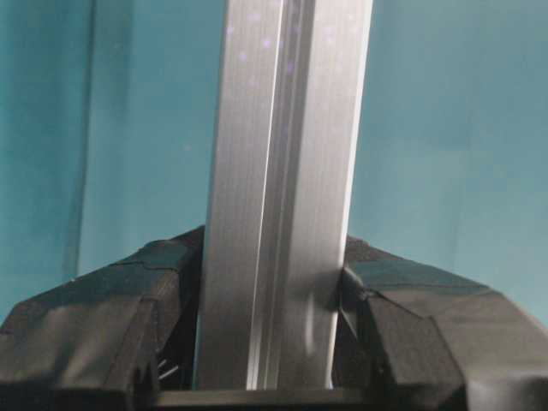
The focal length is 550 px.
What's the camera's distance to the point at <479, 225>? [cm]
~50.0 centimetres
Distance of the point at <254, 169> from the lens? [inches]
~4.4 inches
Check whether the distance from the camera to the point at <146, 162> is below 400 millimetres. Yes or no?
no
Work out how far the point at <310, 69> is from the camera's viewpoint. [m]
~0.109 metres
